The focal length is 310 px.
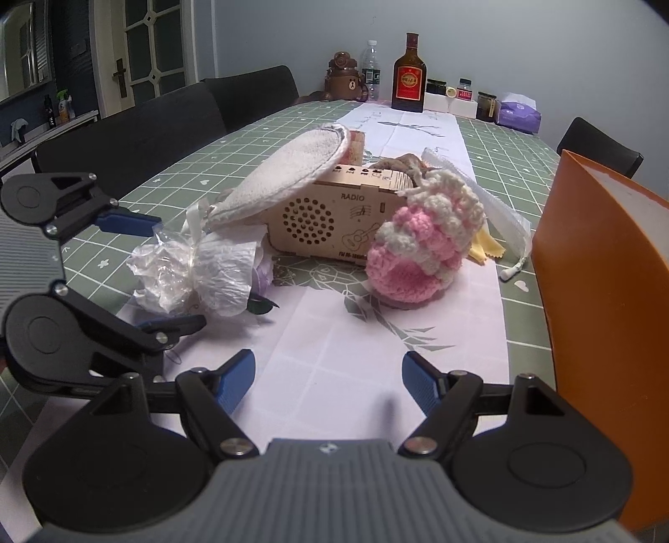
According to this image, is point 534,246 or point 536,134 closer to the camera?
point 534,246

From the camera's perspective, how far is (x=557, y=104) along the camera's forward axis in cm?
74.0

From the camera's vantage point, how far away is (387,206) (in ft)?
0.714

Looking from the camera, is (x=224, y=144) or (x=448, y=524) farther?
(x=224, y=144)

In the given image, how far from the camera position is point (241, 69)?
3.332ft

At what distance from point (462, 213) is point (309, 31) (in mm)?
1095

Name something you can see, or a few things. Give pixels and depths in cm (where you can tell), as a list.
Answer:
- brown bottle (409,75): 74.7 cm
- green table (176,176): 42.8 cm
- tissue pack (519,113): 76.1 cm
- radio (335,222): 23.7 cm
- orange box (606,301)

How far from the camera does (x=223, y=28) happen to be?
90.1 cm

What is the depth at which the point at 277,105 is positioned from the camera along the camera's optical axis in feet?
2.614

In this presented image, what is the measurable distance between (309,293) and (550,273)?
20.9 cm

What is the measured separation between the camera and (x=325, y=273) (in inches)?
9.96

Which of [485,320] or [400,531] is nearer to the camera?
[400,531]

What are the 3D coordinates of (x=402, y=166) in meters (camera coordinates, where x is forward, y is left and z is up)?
(0.305, -0.076, 0.120)

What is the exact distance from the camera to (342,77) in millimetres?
867

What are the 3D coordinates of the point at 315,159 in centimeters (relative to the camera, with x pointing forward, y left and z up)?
(20.5, 0.9, 8.4)

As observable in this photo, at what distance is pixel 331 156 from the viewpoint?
0.200 metres

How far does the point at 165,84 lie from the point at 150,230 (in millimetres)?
1617

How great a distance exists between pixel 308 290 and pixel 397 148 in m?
0.393
